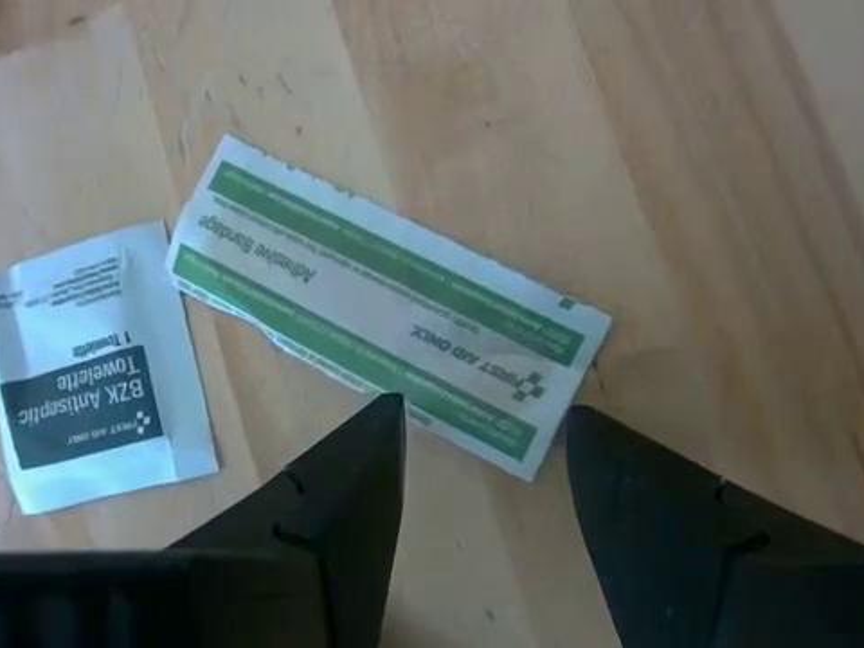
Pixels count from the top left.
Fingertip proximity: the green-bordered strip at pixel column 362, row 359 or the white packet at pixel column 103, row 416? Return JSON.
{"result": "green-bordered strip"}
